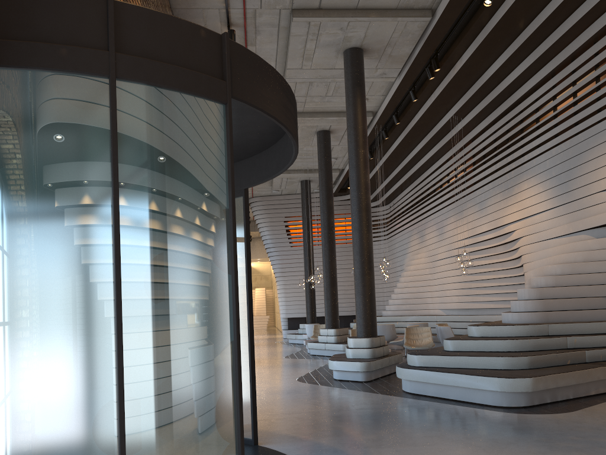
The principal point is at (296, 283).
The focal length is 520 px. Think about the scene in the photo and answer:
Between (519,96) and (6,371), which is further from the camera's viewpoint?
(519,96)

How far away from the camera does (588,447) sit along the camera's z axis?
4404 millimetres

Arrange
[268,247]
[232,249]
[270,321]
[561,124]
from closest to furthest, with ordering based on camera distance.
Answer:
1. [232,249]
2. [561,124]
3. [268,247]
4. [270,321]

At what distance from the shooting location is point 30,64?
7.56 feet

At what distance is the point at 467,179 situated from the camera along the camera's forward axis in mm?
13069

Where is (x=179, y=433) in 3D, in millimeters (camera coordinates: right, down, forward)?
(-563, 718, 2503)

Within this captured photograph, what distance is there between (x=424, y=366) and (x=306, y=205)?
12.6 meters

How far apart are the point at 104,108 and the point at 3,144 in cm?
46

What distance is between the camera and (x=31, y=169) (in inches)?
90.5

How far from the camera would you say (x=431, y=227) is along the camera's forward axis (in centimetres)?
1580

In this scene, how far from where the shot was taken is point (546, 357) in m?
6.79

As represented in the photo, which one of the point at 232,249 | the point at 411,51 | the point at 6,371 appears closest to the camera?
the point at 6,371

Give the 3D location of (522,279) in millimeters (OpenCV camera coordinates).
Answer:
(5021, -91, 11626)

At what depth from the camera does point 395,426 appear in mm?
5477

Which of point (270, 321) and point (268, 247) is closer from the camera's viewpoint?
point (268, 247)

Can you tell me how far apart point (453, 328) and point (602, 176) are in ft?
23.0

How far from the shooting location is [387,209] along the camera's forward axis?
21679 millimetres

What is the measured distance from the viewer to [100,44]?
2.44 m

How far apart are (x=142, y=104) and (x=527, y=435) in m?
4.38

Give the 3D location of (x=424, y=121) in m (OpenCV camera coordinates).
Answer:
(3.14, -4.02, 12.91)

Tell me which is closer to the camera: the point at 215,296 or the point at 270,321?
the point at 215,296

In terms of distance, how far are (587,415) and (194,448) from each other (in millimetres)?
4760

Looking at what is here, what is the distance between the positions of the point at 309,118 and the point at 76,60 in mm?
11227
